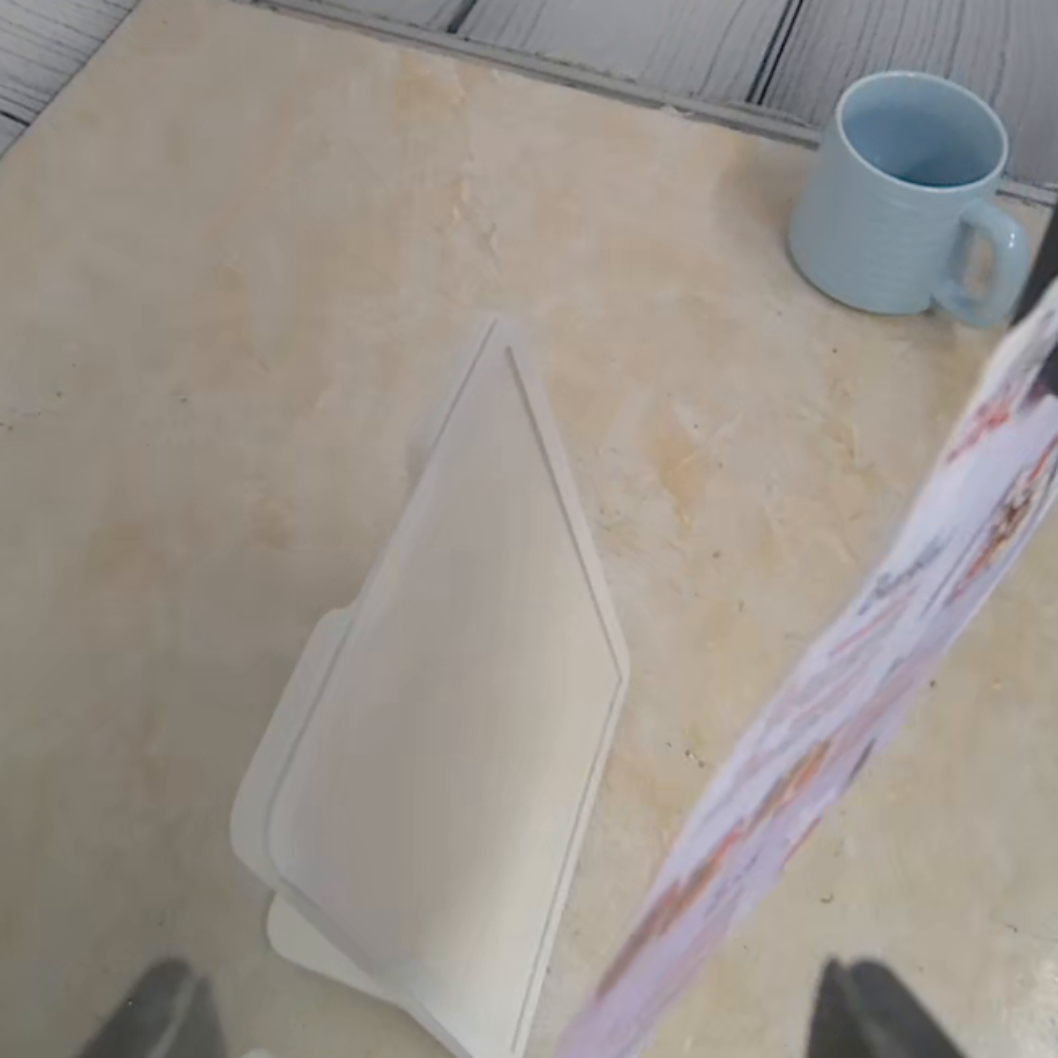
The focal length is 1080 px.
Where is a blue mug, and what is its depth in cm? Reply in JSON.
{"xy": [894, 213], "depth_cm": 54.8}
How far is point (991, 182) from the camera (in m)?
0.542
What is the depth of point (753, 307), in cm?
60.2
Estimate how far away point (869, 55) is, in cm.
70.2
